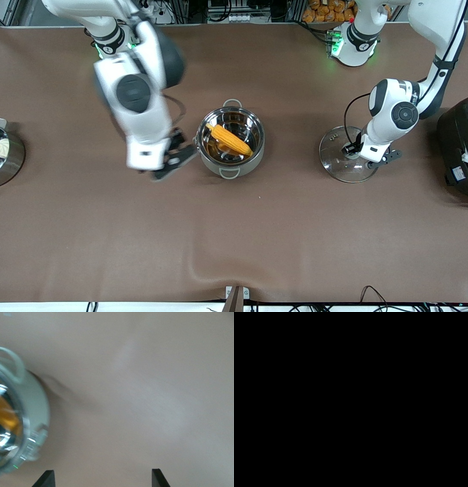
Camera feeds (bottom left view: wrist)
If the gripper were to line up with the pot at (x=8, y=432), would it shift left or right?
left
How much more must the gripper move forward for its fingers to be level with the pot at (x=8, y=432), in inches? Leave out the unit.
6.7
